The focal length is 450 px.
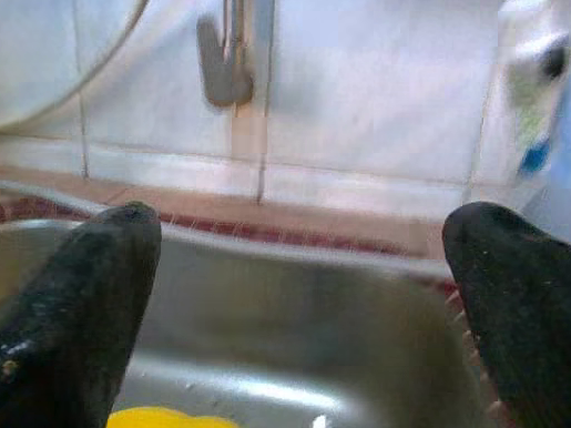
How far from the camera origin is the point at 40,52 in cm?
42.4

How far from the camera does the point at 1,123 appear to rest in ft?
1.451

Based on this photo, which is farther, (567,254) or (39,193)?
(39,193)

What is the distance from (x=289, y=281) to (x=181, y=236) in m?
0.097

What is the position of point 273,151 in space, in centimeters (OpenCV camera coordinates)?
(-1.2, -6.1, 42.7)

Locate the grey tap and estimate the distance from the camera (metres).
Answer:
(228,40), 0.338 metres

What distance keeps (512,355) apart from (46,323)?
7.4 cm

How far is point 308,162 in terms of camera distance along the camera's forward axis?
1.398 ft

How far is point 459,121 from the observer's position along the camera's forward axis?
39.4cm

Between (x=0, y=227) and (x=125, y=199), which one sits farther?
(x=125, y=199)

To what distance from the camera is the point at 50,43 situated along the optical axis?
0.420m

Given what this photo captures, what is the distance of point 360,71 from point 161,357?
1.039ft

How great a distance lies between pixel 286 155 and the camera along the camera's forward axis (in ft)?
1.399

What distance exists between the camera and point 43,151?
460mm

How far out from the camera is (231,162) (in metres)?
0.436

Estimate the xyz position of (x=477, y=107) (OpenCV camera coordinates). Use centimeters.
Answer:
(16.6, -9.3, 38.7)

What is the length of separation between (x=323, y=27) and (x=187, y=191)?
0.668ft

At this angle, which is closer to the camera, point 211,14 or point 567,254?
point 567,254
